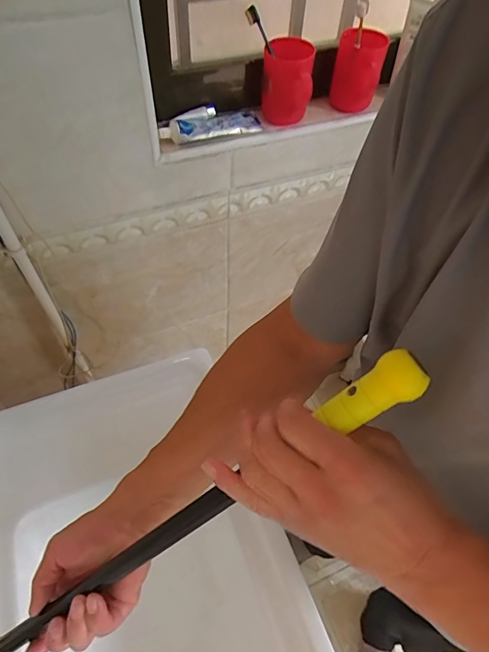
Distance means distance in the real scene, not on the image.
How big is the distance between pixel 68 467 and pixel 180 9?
0.782 metres

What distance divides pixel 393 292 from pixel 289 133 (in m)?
0.562

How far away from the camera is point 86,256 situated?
770mm

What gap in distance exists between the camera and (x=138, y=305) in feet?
3.073

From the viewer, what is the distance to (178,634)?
24.33 inches

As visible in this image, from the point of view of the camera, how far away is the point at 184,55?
30.84 inches

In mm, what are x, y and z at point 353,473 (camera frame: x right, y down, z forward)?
(65, 87, 246)

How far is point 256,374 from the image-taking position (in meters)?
0.400

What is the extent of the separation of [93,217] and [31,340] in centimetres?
33.9

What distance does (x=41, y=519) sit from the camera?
0.572 meters

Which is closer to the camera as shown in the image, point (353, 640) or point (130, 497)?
point (130, 497)

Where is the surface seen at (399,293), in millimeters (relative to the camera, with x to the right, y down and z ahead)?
(110, -23, 294)

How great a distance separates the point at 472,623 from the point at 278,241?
0.803m

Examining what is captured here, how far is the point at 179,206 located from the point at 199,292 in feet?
0.852

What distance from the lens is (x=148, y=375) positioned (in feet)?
2.233

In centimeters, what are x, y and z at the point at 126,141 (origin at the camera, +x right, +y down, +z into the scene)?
(-18.3, -28.8, 64.7)

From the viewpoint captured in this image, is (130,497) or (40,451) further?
(40,451)

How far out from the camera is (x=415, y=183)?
0.802 ft

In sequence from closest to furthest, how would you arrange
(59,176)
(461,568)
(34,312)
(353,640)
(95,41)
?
(461,568)
(95,41)
(59,176)
(34,312)
(353,640)

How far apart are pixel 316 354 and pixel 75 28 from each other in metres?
0.490

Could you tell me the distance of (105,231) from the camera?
0.749 metres

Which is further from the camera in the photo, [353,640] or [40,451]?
[353,640]

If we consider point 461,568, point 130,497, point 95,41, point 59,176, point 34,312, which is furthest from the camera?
point 34,312
